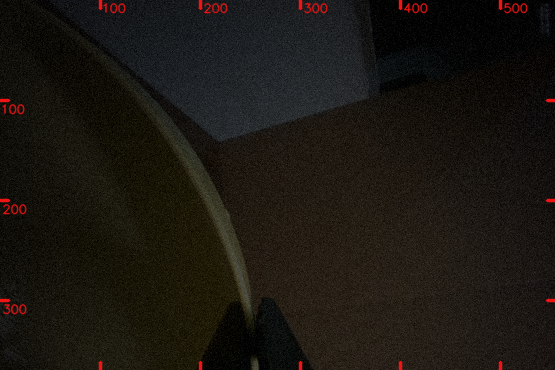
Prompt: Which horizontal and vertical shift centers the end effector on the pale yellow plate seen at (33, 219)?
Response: Lining the jaws up with the pale yellow plate seen at (33, 219) requires a translation of 79 mm left and 6 mm up.

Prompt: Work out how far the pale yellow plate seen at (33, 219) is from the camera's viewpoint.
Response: From the lens, the pale yellow plate seen at (33, 219) is about 136 mm away.

